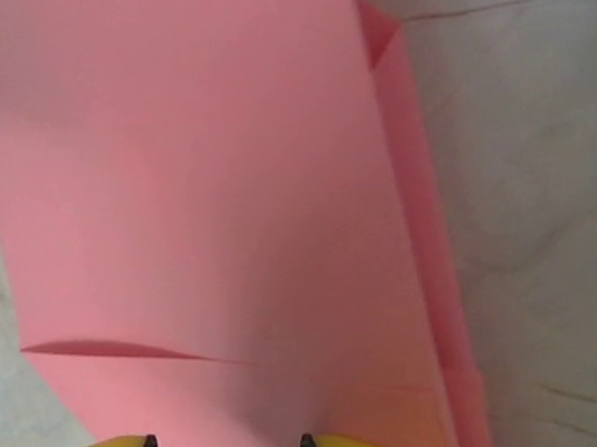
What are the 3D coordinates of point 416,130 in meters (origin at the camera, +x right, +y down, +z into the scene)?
(0.015, -0.012, 0.085)

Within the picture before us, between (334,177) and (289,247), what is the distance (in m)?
0.013

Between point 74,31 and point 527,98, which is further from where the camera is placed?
point 74,31

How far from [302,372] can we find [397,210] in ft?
0.098

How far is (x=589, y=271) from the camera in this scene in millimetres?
79

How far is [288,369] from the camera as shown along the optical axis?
0.325ft

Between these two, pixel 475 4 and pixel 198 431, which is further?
pixel 198 431

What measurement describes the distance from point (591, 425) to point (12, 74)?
4.46 inches

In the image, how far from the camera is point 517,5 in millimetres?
77

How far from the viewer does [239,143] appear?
96mm

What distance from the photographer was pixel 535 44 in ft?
0.253

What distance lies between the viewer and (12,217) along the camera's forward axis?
0.128 metres

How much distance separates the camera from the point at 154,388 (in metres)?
0.115

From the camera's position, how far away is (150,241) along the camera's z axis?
0.357 feet

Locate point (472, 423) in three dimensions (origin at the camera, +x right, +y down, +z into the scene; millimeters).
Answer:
(24, 28, 90)

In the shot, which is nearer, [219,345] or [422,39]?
[422,39]

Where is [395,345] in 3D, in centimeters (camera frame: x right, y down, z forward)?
(1.3, 1.7, 8.9)

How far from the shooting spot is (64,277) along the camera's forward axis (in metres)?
0.122

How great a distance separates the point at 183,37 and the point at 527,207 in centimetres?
5.6

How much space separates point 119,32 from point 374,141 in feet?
0.159

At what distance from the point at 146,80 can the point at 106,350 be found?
5.3 centimetres
